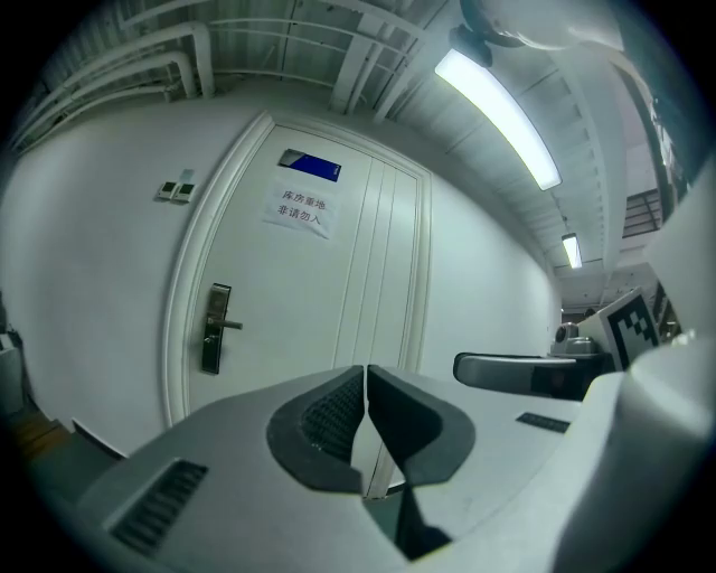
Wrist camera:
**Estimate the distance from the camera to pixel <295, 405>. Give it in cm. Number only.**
6.1

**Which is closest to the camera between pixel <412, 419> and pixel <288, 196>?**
pixel <412, 419>

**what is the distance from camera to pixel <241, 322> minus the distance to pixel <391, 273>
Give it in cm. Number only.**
-25.1

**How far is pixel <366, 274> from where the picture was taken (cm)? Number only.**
73.5

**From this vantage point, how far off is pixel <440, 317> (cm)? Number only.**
85.0

